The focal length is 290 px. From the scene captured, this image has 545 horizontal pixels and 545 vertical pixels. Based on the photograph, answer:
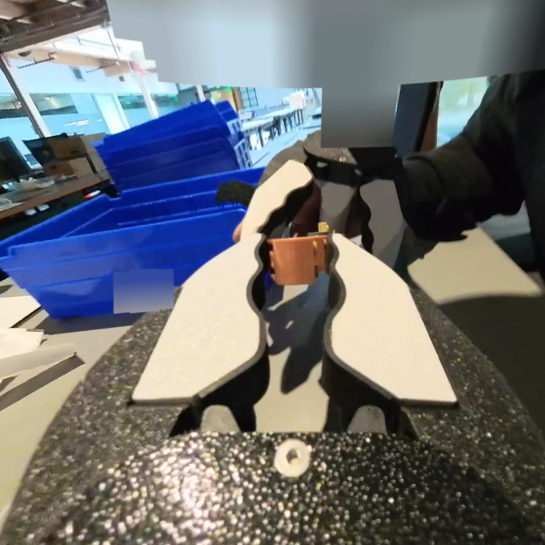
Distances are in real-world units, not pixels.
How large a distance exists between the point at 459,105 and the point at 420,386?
18.336 feet

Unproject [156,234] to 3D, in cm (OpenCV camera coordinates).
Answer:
(-11.1, -3.8, 29.0)

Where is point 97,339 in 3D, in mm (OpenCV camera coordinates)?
(-181, 68, 325)

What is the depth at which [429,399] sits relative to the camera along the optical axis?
0.06 metres

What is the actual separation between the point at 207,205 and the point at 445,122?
536.3 centimetres

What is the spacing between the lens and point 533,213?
0.811 feet

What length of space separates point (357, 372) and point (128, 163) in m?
0.72

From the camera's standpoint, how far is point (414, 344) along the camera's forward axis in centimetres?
7.2

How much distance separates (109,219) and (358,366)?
1.710 feet

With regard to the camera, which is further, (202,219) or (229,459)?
(202,219)

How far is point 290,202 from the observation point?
0.673 ft

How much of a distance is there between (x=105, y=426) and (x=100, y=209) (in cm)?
49.8

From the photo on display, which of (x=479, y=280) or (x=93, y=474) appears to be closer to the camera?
(x=93, y=474)

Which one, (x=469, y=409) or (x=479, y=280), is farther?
(x=479, y=280)

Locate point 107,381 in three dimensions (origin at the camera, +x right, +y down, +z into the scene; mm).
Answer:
(-36, 24, 69)

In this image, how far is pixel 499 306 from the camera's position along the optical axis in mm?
232

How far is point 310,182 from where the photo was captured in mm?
204

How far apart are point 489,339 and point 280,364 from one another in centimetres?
16.2

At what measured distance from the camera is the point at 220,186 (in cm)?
23.4

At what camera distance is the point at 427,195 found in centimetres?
32.7

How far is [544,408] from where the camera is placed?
160mm
